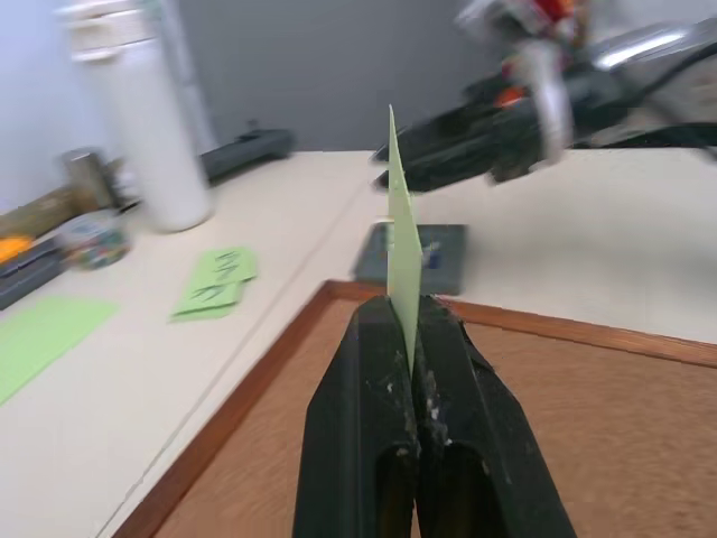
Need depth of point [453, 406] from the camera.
0.061 m

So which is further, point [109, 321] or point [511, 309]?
point [109, 321]

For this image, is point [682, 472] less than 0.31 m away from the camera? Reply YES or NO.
YES

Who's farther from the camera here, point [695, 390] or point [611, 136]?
point [611, 136]

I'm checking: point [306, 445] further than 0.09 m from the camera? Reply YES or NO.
NO

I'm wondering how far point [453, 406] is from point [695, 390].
0.236 m

